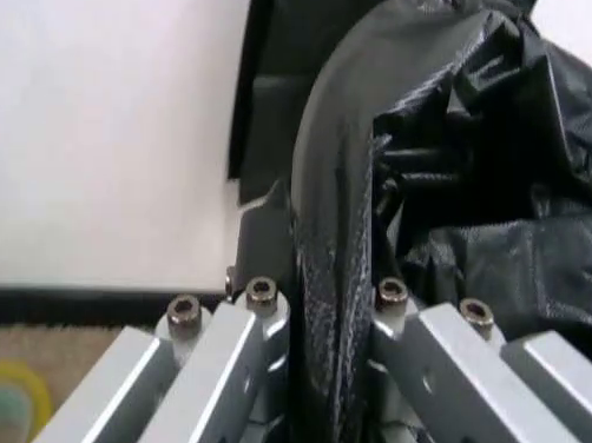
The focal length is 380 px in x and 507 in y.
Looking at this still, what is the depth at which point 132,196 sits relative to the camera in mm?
443

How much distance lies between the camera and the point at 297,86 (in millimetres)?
407

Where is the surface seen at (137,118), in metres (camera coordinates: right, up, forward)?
(-0.173, 0.085, 0.404)

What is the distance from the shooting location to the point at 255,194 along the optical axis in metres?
0.439

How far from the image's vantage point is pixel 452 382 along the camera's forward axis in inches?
2.88

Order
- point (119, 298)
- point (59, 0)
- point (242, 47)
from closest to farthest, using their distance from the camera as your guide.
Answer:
point (59, 0), point (242, 47), point (119, 298)

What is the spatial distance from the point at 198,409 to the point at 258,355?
22mm

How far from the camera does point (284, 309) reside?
9.0cm

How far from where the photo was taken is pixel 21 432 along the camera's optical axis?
15.26 inches

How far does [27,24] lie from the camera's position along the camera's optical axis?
330mm

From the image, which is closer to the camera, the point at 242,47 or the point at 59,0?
the point at 59,0

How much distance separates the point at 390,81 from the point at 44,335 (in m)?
0.518

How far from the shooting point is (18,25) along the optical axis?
329 millimetres

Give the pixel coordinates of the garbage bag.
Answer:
(337, 270)

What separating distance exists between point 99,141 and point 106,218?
7.8 cm

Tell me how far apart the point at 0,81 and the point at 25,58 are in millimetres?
31

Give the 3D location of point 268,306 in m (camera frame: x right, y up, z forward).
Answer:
(-0.006, -0.015, 0.089)

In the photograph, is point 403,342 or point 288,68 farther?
point 288,68
